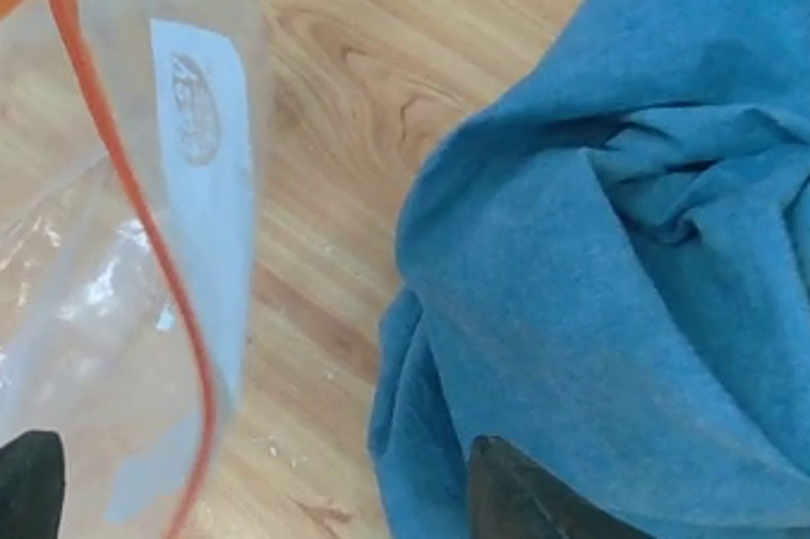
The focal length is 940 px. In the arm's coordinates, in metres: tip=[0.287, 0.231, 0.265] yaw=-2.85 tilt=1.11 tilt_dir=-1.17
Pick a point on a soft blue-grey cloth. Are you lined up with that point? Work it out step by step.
Soft blue-grey cloth: pixel (744, 259)
Where the gripper would land if lowered straight down: (399, 514)
Gap right in the picture ≈ 0.104 m
Gap up in the picture ≈ 0.063 m
Picture right, in the arm's axes = (cos(yaw), sin(yaw)) = (cos(-2.85), sin(-2.85)) = (-0.958, -0.287)
Picture up, in the arm's axes = (-sin(yaw), cos(yaw)) = (0.287, -0.958)
Move = gap right × picture right + gap up × picture up = 0.104 × (-0.958, -0.287) + 0.063 × (0.287, -0.958) = (-0.082, -0.090) m
Target = tip + move = (0.287, 0.231) + (-0.082, -0.090) = (0.205, 0.141) m
Length of the move = √((-0.082)² + (-0.090)²) = 0.122 m
Lined up (within 0.02 m)? 0.122 ≥ 0.02, so no
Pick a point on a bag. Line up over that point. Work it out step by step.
Bag: pixel (61, 140)
Where the gripper would land if lowered straight down: (399, 514)
Gap right in the picture ≈ -0.167 m
Gap up in the picture ≈ 0.184 m
Picture right, in the arm's axes = (cos(yaw), sin(yaw)) = (cos(-2.85), sin(-2.85)) = (-0.958, -0.287)
Picture up, in the arm's axes = (-sin(yaw), cos(yaw)) = (0.287, -0.958)
Move = gap right × picture right + gap up × picture up = -0.167 × (-0.958, -0.287) + 0.184 × (0.287, -0.958) = (0.213, -0.128) m
Target = tip + move = (0.287, 0.231) + (0.213, -0.128) = (0.500, 0.103) m
Length of the move = √(0.213² + (-0.128)²) = 0.249 m
Lined up already (within 0.02 m)? 0.249 ≥ 0.02, so no
